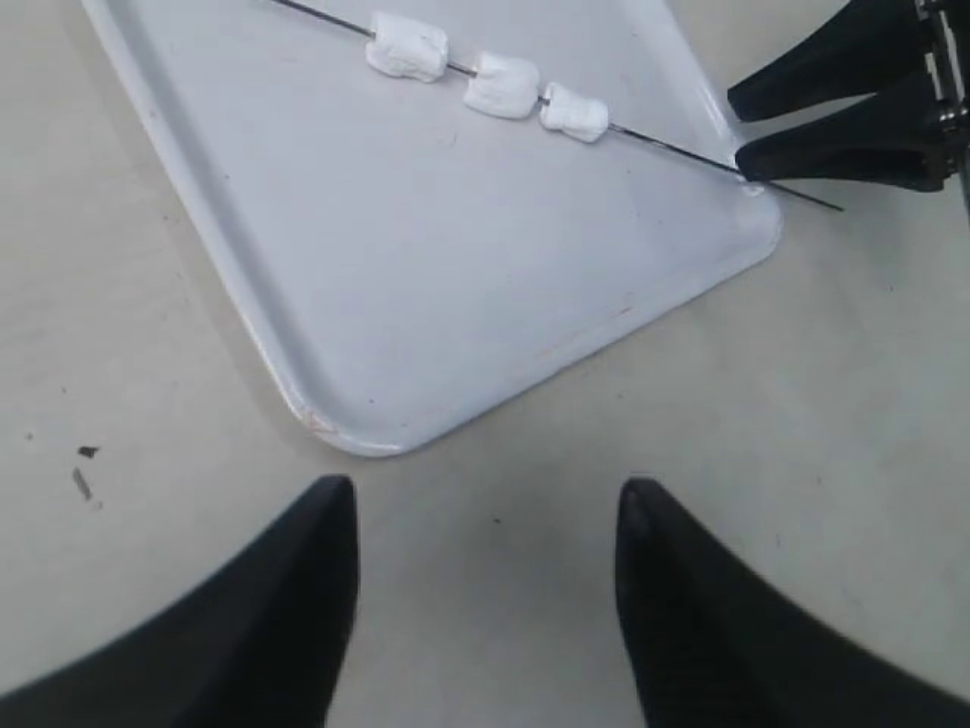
What's the sideways correction so the jaws line up with the skewer near 722,166?
112 millimeters to the right.

how far ahead along the gripper direction is the tray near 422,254
151 millimeters.

How far is the tray laterally from where the fingertips are?
23 millimeters to the left.

How far ahead of the fingertips, along the gripper's axis, is the skewer near 722,166?
259 millimeters.

wrist cam: the tray above or below the jaws' center line, how far
6 millimeters up.

Where is the skewer near 722,166 vertically relative to where my hand is pointing, in the wrist camera image?
20 millimeters up.

